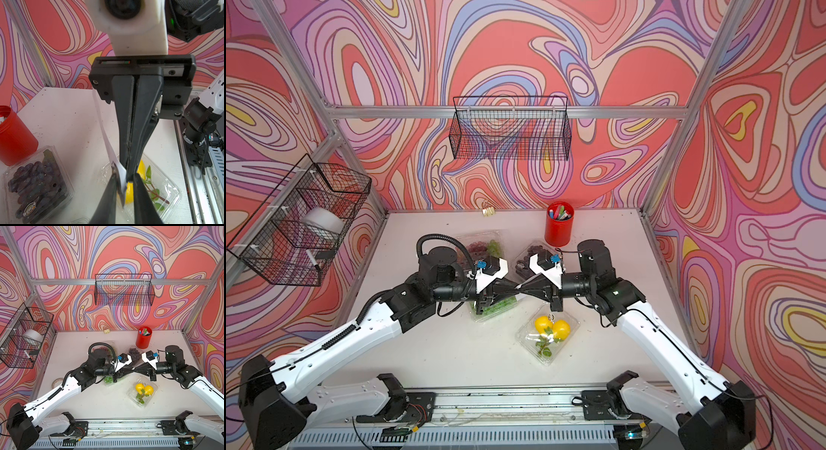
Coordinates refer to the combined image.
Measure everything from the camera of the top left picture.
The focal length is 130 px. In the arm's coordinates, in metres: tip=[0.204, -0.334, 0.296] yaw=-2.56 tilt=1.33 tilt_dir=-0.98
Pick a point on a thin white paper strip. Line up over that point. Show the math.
Thin white paper strip: at (120, 172)
Where the gripper would land: (125, 180)
Offset right in the picture ~ -0.003 m
Offset up in the picture ~ 0.002 m
Picture right, in the arm's axes = (cos(yaw), sin(yaw)) = (cos(-2.56), sin(-2.56)) = (-0.836, -0.549)
Picture up, in the arm's axes = (-sin(yaw), cos(yaw)) = (0.549, -0.836)
Move = offset right * picture right + offset up * picture up = -0.003 * (-0.836, -0.549) + 0.002 * (0.549, -0.836) = (0.004, 0.000) m
Goal = tip + move = (0.204, -0.334) + (0.004, 0.000) = (0.208, -0.334) m
Length of the move = sqrt(0.004**2 + 0.000**2) = 0.004 m
Lined up before the move (within 0.02 m)? 0.004 < 0.02, so yes
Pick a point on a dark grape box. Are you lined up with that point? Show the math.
Dark grape box: at (61, 174)
Where the gripper would land: (125, 180)
Offset right in the picture ~ -0.171 m
Offset up in the picture ~ 0.106 m
Picture right, in the arm's axes = (cos(yaw), sin(yaw)) = (cos(-2.56), sin(-2.56)) = (-0.836, -0.549)
Picture up, in the arm's axes = (-sin(yaw), cos(yaw)) = (0.549, -0.836)
Move = offset right * picture right + offset up * picture up = -0.171 * (-0.836, -0.549) + 0.106 * (0.549, -0.836) = (0.201, 0.005) m
Goal = tip + move = (0.204, -0.334) + (0.201, 0.005) = (0.405, -0.329) m
Length of the move = sqrt(0.201**2 + 0.005**2) = 0.201 m
Lined up (within 0.02 m)? 0.201 >= 0.02, so no
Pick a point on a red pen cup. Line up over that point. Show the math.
Red pen cup: at (3, 139)
Where the gripper would land: (125, 180)
Offset right in the picture ~ -0.341 m
Offset up in the picture ~ 0.174 m
Picture right, in the arm's axes = (cos(yaw), sin(yaw)) = (cos(-2.56), sin(-2.56)) = (-0.836, -0.549)
Picture up, in the arm's axes = (-sin(yaw), cos(yaw)) = (0.549, -0.836)
Move = offset right * picture right + offset up * picture up = -0.341 * (-0.836, -0.549) + 0.174 * (0.549, -0.836) = (0.381, 0.042) m
Goal = tip + move = (0.204, -0.334) + (0.381, 0.042) = (0.585, -0.292) m
Length of the move = sqrt(0.381**2 + 0.042**2) = 0.383 m
Lined up before the move (within 0.02 m)? 0.383 >= 0.02, so no
